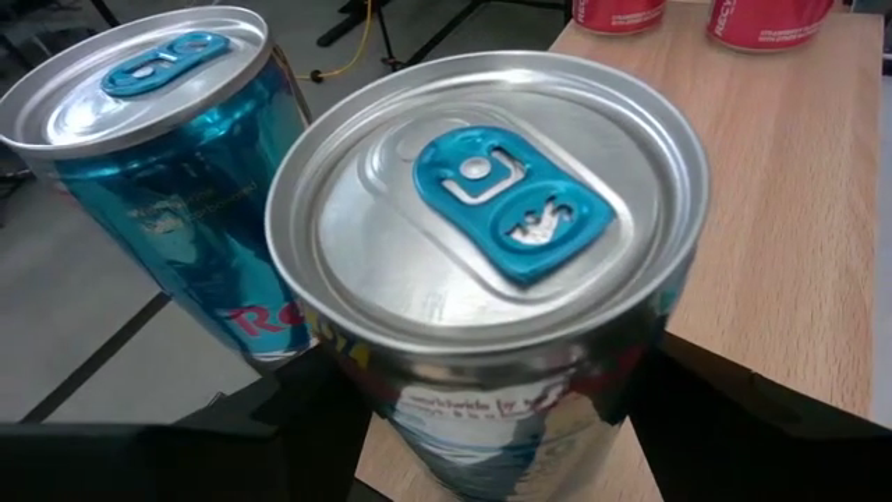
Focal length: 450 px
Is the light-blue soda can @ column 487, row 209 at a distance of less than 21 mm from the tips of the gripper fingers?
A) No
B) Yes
A)
